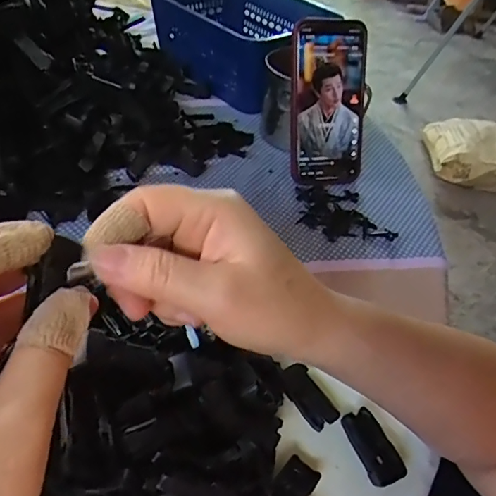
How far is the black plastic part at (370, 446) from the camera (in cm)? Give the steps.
Opposite edges: (352, 412), (390, 484)
True size parallel to the image plane ≈ 5.1 cm
Size in pixels = √((390 - 352)² + (484 - 412)²) = 81 px
Focal length ≈ 480 px
Depth = focal length × true size / size in pixels = 480 × 5.1 / 81 = 30.2 cm
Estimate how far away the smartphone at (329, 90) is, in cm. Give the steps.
Opposite edges: (329, 18), (329, 184)
True size parallel to the image plane ≈ 16.8 cm
Size in pixels = 184 - 18 = 166 px
Depth = focal length × true size / size in pixels = 480 × 16.8 / 166 = 48.6 cm
